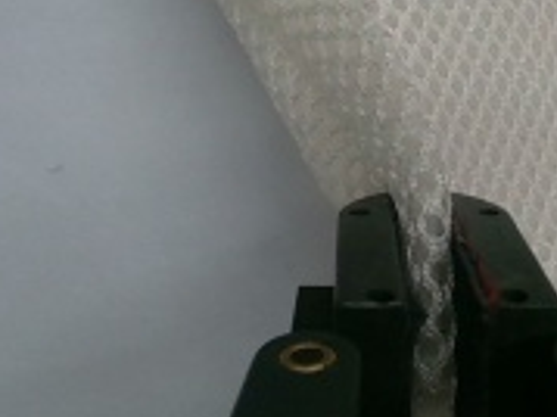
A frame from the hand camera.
**Question:** At what distance from the camera does the surface at (508, 166) appear? A rough figure will do. Spell it out.
**Answer:** Fourteen centimetres.

**Question:** At what distance from the camera does the surface at (477, 26) appear? A rough figure will do. Spell it out.
**Answer:** Sixteen centimetres.

**Question:** At what distance from the camera does the surface at (129, 147) appear? A rough figure will do. Spell it out.
**Answer:** Fifteen centimetres.

**Question:** At what distance from the camera does the surface at (350, 38) appear? A rough figure will do. Spell it out.
**Answer:** Twelve centimetres.

**Question:** At what distance from the camera does the surface at (555, 213) appear? A rough figure will do. Spell it out.
**Answer:** Thirteen centimetres.

